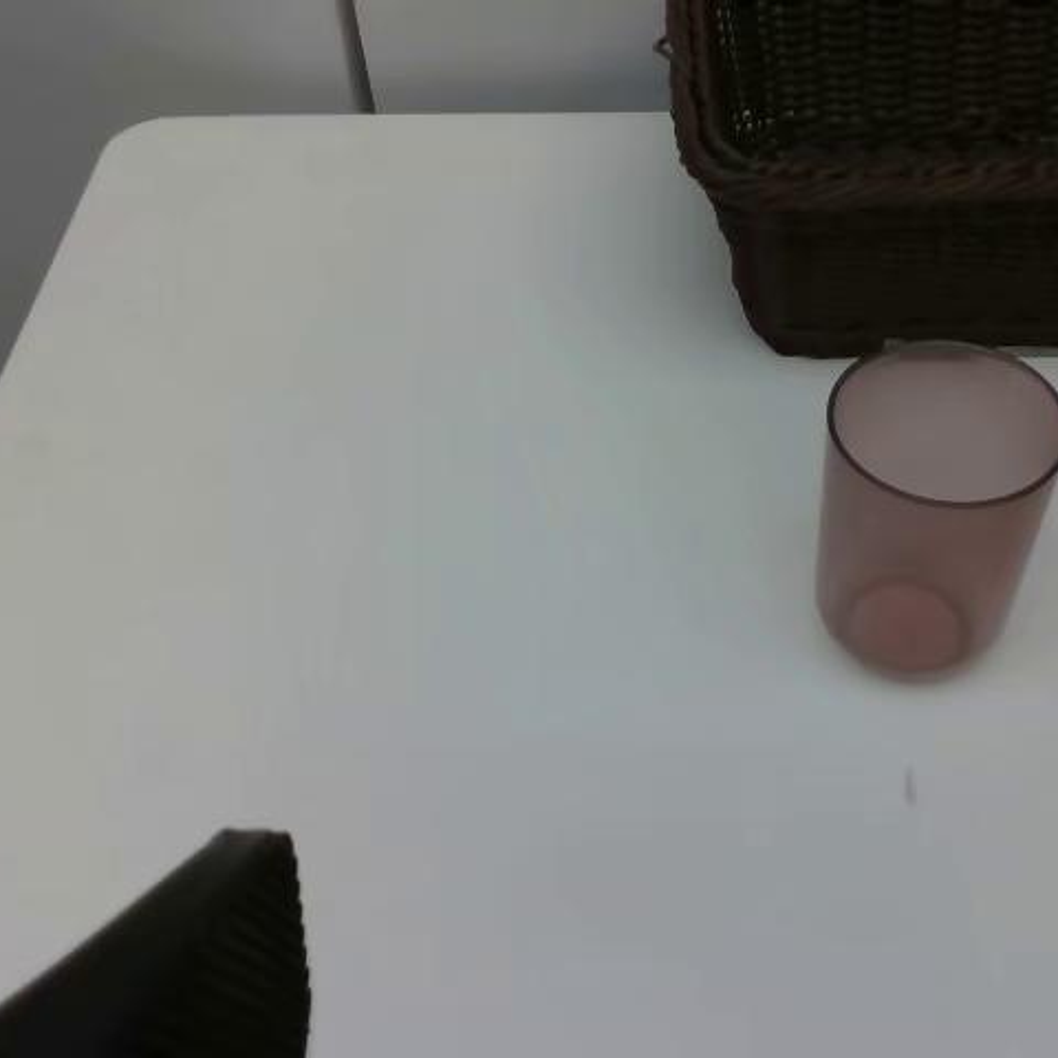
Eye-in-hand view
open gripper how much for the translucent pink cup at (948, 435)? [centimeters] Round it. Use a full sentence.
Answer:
Edge to edge, the translucent pink cup at (948, 435) spans 6 centimeters.
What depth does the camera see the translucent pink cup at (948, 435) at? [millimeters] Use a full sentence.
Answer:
In camera coordinates, the translucent pink cup at (948, 435) has a depth of 407 millimeters.
